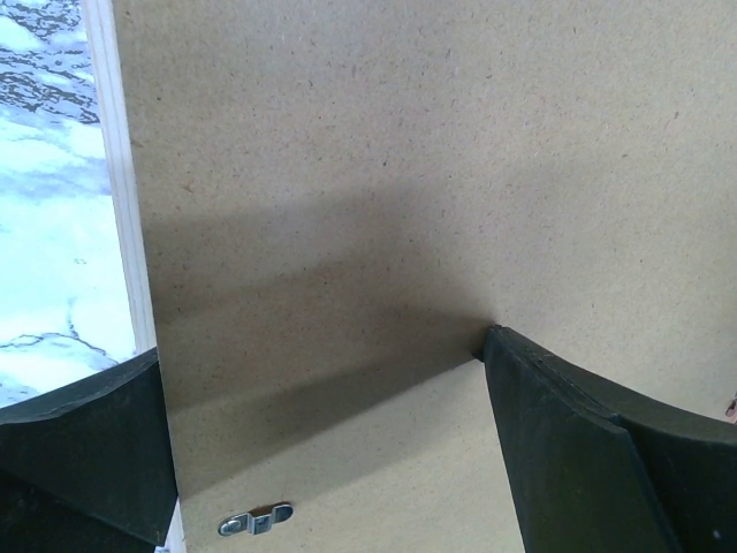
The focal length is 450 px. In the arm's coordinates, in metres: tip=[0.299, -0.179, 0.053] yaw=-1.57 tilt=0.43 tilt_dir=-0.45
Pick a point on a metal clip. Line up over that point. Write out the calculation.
Metal clip: pixel (257, 521)
Going straight down, the gripper lands at: (352, 338)
Error right in the image ≈ -0.035 m
Error up in the image ≈ -0.040 m
Image right, in the arm's axes = (cos(yaw), sin(yaw)) = (cos(-1.57), sin(-1.57)) = (0.001, -1.000)
Image up, in the arm's axes = (-sin(yaw), cos(yaw)) = (1.000, 0.001)
Move = error right × image right + error up × image up = -0.035 × (0.001, -1.000) + (-0.040) × (1.000, 0.001) = (-0.040, 0.035) m
Target = tip + move = (0.299, -0.179) + (-0.040, 0.035) = (0.259, -0.144) m
Length of the move = √((-0.040)² + 0.035²) = 0.053 m
Lined up before moving (within 0.02 m)? 0.053 ≥ 0.02, so no
